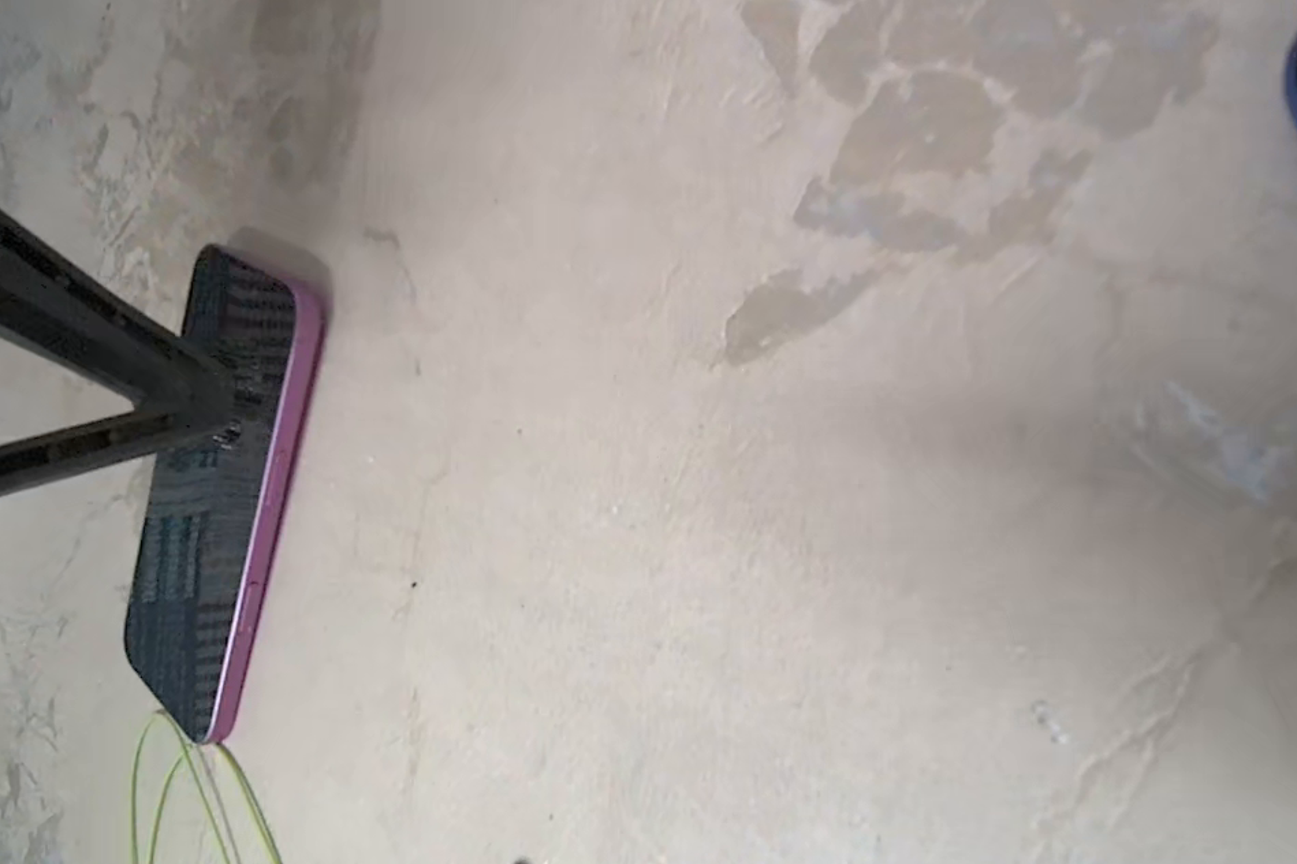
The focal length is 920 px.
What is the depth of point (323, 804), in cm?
27.5
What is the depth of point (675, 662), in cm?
19.9
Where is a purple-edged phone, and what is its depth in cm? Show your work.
Position in the image: (252, 315)
Endpoints: (175, 721), (264, 269)
Apparent size = √((264 − 175)² + (721 − 269)²) = 461 px
True size ≈ 14.8 cm
Depth = focal length × true size ÷ apparent size = 920 × 14.8 ÷ 461 = 29.5 cm
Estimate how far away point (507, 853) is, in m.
0.23
